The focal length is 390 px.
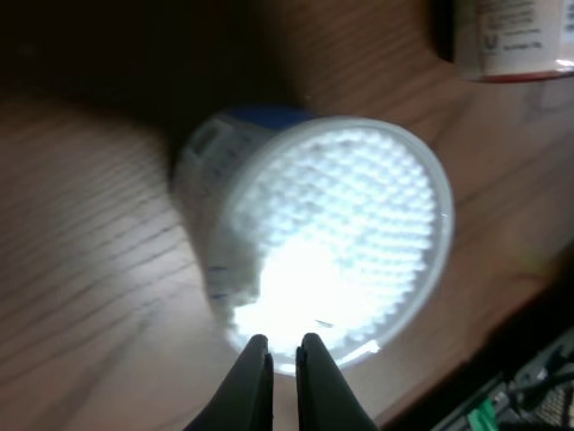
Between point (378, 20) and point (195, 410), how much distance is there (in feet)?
0.725

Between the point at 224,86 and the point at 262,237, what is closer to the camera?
the point at 262,237

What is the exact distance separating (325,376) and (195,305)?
13.4cm

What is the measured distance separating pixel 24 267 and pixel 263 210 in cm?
11.4

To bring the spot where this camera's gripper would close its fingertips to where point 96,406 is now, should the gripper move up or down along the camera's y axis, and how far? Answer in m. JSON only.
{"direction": "down", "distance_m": 0.060}

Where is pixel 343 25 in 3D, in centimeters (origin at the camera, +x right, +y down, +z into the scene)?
(2.5, -8.5, 17.3)

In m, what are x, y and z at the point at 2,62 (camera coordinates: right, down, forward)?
(-0.096, -0.052, 0.130)

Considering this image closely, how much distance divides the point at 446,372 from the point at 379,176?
0.829ft

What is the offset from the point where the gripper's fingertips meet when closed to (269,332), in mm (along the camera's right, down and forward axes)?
(-4, -1, 16)

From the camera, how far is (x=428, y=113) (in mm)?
208

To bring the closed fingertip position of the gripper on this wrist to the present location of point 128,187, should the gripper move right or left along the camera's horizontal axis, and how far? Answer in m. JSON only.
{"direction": "left", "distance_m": 0.065}

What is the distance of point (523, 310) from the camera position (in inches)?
12.35

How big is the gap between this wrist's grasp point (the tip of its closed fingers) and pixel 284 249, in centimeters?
2.7

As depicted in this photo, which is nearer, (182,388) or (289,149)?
(289,149)

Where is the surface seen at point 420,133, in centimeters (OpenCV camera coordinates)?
(7.2, -4.5, 21.1)

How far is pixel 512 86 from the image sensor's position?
8.90 inches

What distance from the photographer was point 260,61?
16.4 centimetres

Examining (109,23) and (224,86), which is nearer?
(109,23)

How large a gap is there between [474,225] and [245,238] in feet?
0.659

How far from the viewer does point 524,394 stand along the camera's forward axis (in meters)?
0.317

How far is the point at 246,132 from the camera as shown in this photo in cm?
11.6

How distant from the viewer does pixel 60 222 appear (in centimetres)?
15.4

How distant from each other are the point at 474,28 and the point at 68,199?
0.181 metres

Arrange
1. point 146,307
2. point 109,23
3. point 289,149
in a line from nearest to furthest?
point 289,149 < point 109,23 < point 146,307

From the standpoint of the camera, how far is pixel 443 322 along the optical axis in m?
0.276

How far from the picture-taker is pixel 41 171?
0.146 metres

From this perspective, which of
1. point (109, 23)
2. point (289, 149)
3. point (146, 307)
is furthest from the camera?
point (146, 307)
